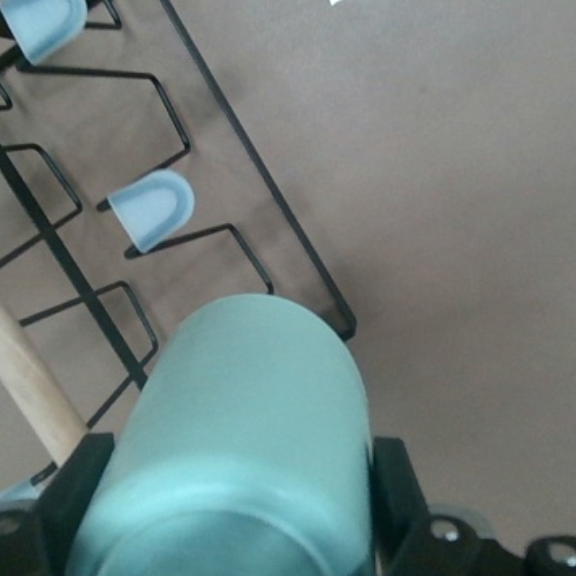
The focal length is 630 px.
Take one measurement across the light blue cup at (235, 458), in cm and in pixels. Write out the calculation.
Actual size ≈ 5.5 cm
Edges: (112, 458), (368, 458)
Size in the image = 368 - 112 = 256 px
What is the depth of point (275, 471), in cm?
11.4
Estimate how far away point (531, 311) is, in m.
0.337
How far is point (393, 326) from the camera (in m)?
0.350
